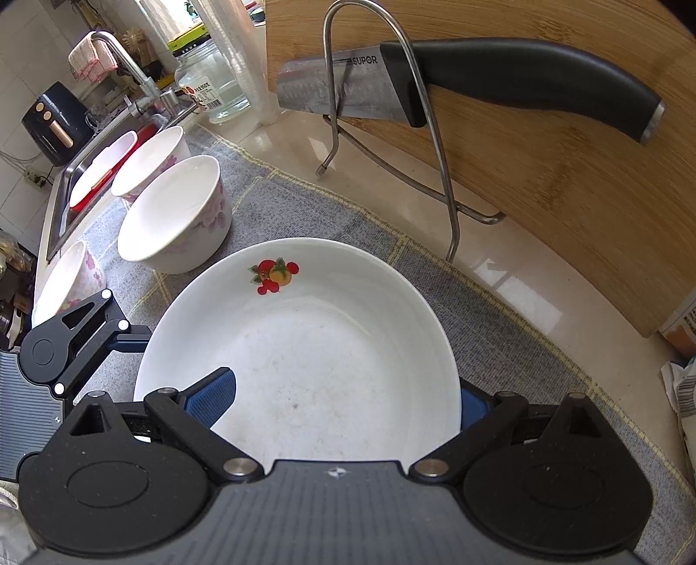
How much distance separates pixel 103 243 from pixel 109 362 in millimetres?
197

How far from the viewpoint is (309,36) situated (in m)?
0.181

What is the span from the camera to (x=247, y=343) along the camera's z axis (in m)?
0.168

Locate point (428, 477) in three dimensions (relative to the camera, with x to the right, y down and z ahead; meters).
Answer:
(0.017, 0.034, 0.053)

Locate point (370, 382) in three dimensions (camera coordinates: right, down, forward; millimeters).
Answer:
(16, 39, 143)

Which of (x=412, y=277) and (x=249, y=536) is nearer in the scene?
(x=249, y=536)

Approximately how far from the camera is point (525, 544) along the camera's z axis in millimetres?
30

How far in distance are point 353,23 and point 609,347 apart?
0.242 meters

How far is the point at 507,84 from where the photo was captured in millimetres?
85

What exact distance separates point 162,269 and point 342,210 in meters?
0.149

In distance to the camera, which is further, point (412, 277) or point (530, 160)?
point (412, 277)

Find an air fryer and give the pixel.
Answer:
[52, 126]

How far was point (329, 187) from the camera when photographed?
252mm

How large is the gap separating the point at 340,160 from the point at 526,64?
0.205 m

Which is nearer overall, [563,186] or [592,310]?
[563,186]

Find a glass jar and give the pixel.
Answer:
(217,82)

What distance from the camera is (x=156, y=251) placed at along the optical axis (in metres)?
0.200

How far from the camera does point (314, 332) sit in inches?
6.34

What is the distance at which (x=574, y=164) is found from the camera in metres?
0.093
